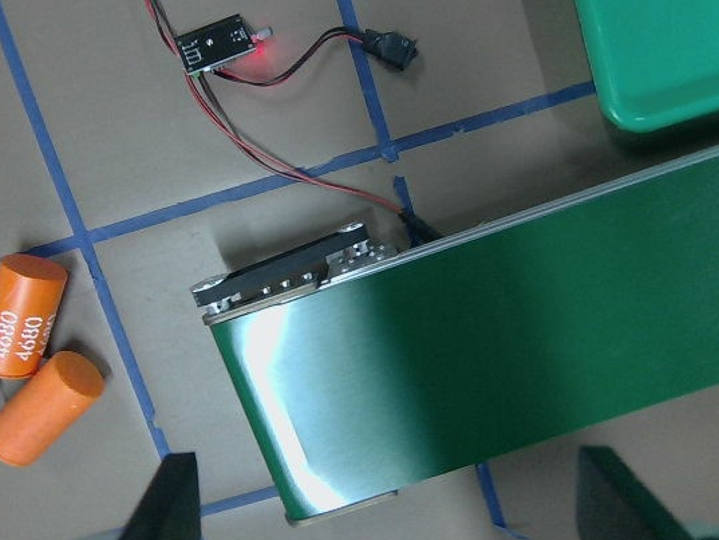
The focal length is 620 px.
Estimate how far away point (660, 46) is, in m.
0.442
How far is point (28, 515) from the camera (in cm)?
51.5
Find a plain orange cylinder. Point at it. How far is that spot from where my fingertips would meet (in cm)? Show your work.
Where the fingertips would meet: pixel (382, 463), depth ≈ 16.0 cm
Plain orange cylinder: pixel (67, 386), depth ≈ 45.3 cm
Ahead = object depth − fingertip depth = 45.3 − 16.0 = 29.3 cm
Right of the fingertips ≈ -20.9 cm
Down from the fingertips ≈ 5.1 cm
Straight-line distance = √(ahead² + right² + down²) = √(29.3² + (-20.9)² + 5.1²) = 36.3 cm
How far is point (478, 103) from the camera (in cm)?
45.3
